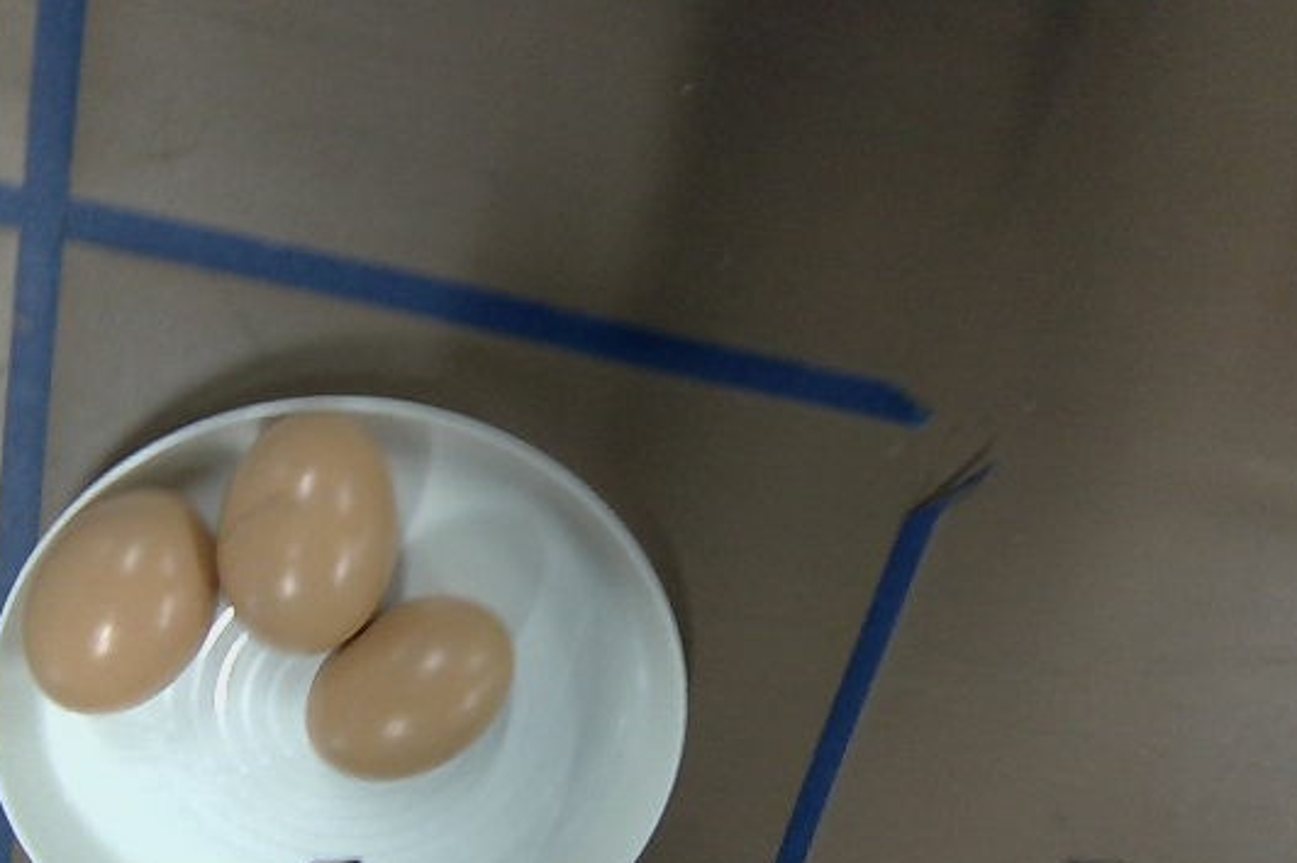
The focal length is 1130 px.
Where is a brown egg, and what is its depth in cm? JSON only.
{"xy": [118, 608], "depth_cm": 26.6}
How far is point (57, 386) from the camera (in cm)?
28.0
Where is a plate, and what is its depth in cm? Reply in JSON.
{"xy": [174, 815], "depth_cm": 32.6}
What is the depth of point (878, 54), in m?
0.273
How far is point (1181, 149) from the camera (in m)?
0.291
